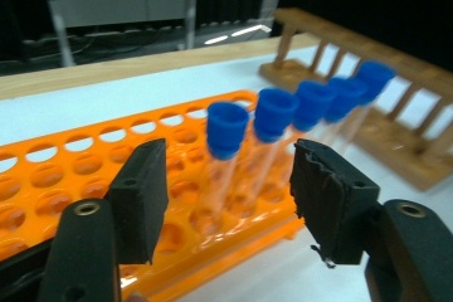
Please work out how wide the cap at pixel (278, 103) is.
15 mm.
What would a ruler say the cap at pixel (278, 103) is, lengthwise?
22 mm.
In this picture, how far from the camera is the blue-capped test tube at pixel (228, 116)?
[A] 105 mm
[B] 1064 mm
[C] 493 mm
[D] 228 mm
A
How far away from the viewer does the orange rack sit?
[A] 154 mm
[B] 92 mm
A
